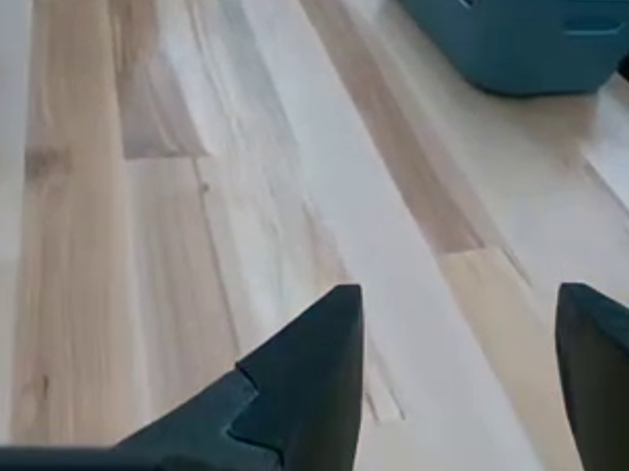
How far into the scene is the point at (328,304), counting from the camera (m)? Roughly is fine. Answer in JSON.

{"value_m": 0.10}

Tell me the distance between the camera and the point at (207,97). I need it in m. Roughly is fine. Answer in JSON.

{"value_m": 0.38}

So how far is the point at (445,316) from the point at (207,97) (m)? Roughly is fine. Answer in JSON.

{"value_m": 0.19}

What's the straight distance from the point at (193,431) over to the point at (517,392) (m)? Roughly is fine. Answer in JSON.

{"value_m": 0.22}

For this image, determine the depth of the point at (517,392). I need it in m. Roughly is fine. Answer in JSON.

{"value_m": 0.26}

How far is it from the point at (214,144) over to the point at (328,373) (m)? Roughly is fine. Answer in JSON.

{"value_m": 0.28}

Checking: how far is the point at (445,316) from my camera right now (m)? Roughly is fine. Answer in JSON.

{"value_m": 0.29}

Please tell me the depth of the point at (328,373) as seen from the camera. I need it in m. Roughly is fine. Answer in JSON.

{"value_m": 0.08}

